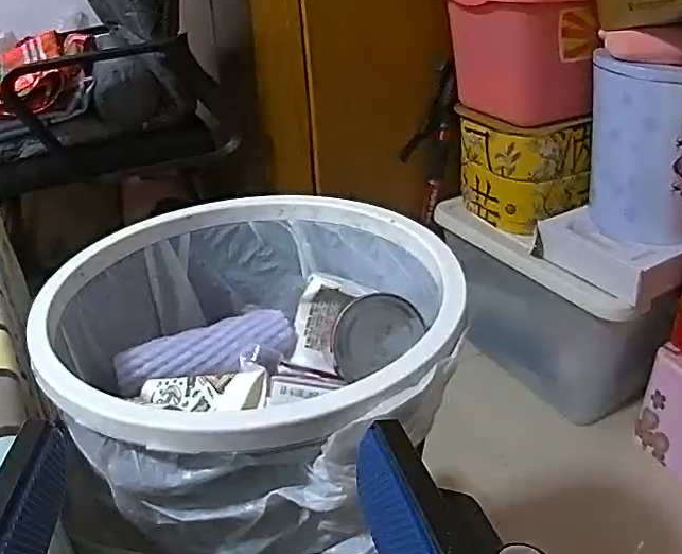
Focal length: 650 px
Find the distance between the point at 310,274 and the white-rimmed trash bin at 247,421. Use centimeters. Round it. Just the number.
21
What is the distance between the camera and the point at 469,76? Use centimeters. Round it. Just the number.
97
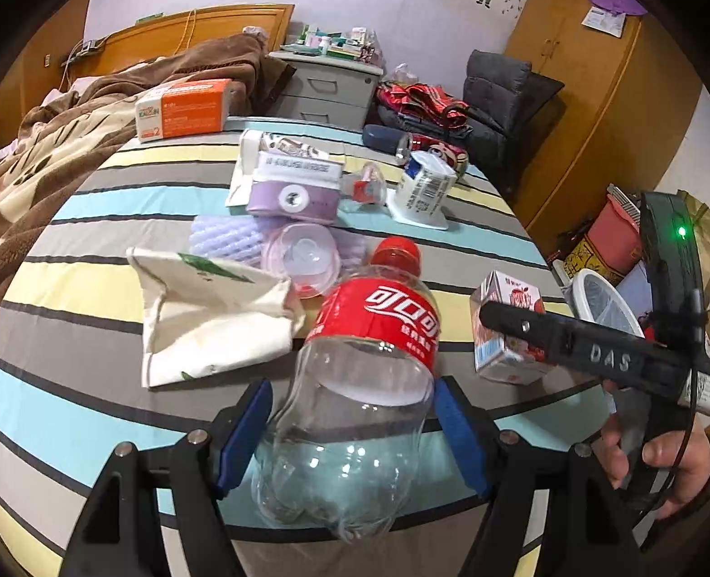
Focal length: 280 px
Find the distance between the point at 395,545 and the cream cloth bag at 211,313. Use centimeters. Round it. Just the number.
15
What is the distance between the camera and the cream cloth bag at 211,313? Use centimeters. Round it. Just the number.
13
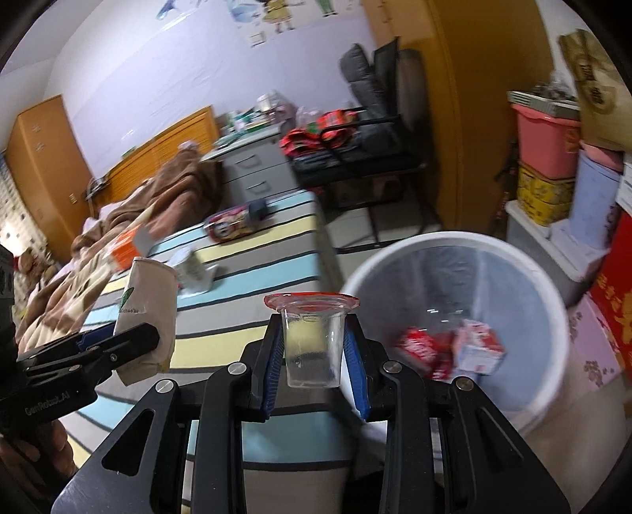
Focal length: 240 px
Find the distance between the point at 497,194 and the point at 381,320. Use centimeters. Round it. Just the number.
79
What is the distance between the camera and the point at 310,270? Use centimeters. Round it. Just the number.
30
